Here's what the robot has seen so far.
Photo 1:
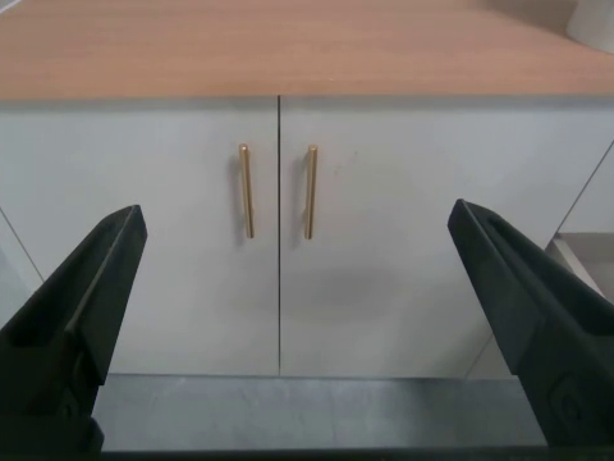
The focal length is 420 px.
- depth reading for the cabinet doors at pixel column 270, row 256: 65.0 centimetres
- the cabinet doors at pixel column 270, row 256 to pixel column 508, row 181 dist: 34.4 centimetres
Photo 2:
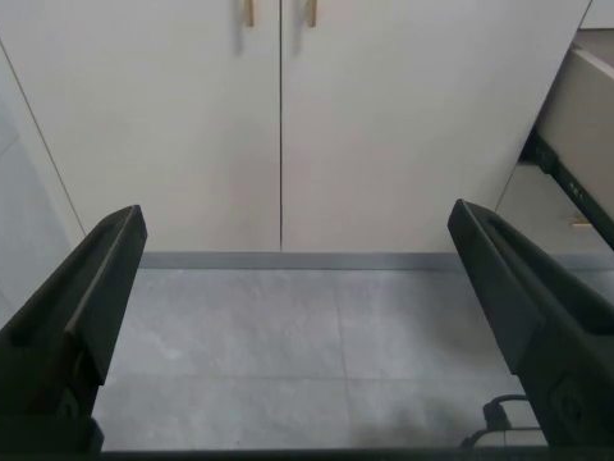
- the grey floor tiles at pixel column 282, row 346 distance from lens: 86.6 centimetres
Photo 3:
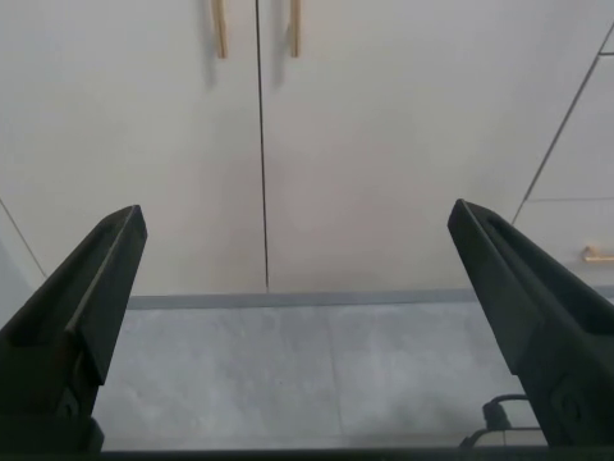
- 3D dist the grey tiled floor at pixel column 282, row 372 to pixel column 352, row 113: 51.7 centimetres
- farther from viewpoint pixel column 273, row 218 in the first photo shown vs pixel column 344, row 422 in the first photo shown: pixel column 344, row 422 in the first photo shown
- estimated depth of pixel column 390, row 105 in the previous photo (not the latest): 67.0 centimetres
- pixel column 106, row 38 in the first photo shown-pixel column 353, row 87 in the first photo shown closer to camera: pixel column 353, row 87 in the first photo shown
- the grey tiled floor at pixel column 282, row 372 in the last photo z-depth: 82.0 centimetres
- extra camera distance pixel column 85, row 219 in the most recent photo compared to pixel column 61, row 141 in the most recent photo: 9.7 centimetres
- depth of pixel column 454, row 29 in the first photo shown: 59.8 centimetres
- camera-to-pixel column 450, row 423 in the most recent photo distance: 76.6 centimetres
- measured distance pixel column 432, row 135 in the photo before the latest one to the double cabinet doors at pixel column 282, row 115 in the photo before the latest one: 24.9 centimetres
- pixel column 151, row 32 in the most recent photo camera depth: 45.7 centimetres
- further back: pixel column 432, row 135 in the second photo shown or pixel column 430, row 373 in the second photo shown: pixel column 430, row 373 in the second photo shown
